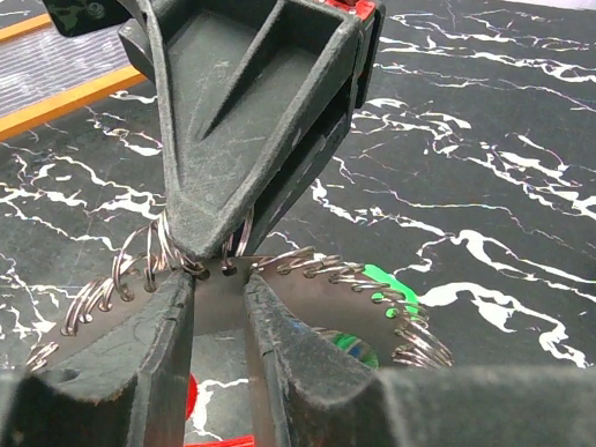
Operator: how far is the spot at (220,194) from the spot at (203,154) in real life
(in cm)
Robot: 1.4
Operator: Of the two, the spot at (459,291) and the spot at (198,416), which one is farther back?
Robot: spot at (459,291)
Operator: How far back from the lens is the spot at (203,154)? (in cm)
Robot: 14.0
